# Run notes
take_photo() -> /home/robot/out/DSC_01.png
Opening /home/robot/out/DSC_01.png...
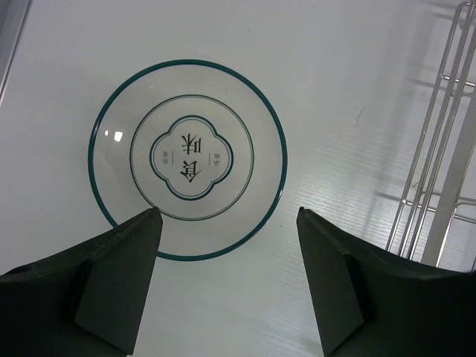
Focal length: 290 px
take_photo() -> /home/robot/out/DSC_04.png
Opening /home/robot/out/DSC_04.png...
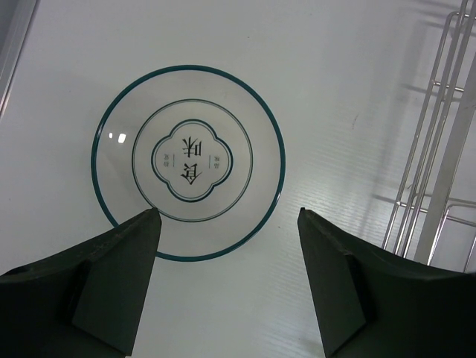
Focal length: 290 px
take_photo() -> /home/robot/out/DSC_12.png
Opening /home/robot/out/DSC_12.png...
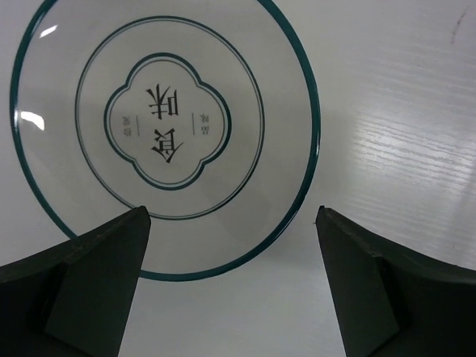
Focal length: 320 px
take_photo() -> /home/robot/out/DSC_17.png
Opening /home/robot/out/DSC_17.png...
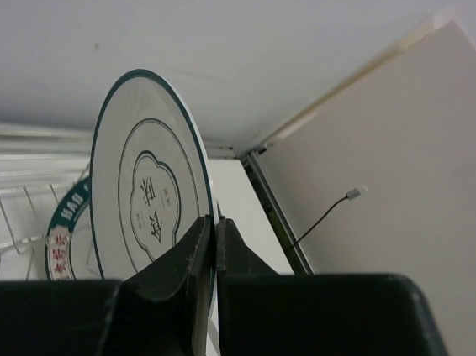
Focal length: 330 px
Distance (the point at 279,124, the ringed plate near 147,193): 83.2 cm
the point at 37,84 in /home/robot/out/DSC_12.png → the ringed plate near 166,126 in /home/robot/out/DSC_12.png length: 8.7 cm
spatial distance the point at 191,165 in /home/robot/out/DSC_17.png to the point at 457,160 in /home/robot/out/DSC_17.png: 79.9 cm
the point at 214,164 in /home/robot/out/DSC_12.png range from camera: 18.8 cm
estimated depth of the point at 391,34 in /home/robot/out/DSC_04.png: 28.0 cm
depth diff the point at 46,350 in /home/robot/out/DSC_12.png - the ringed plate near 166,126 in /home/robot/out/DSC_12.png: -11.4 cm
